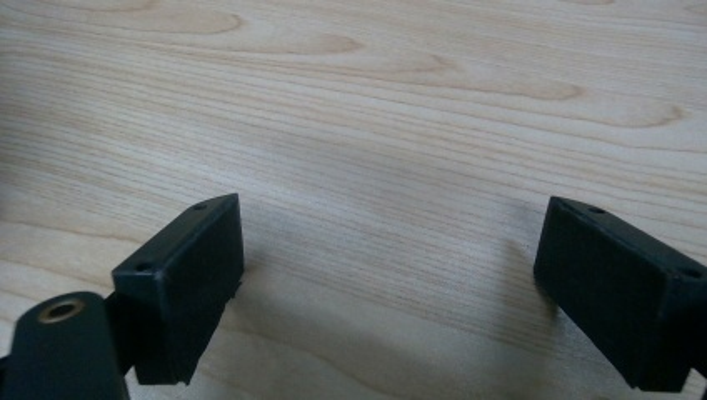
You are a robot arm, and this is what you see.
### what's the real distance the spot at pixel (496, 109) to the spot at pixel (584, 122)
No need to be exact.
0.03 meters

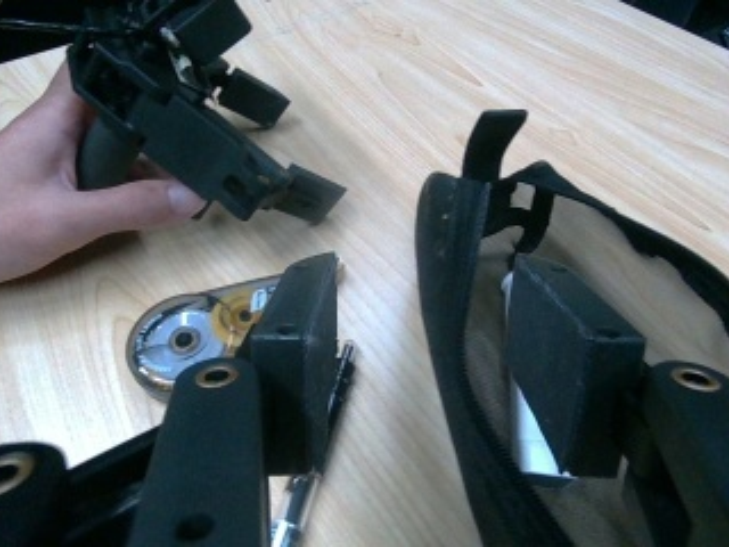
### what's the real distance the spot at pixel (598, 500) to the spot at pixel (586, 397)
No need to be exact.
0.13 meters

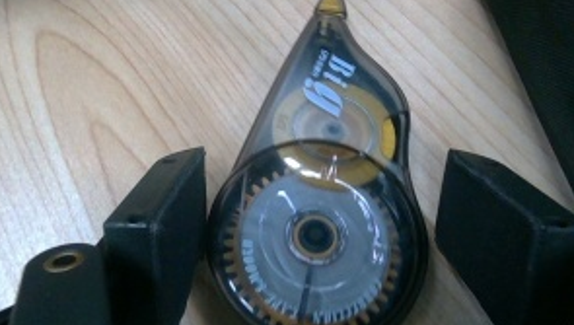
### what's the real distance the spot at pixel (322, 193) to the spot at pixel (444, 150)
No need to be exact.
0.05 meters

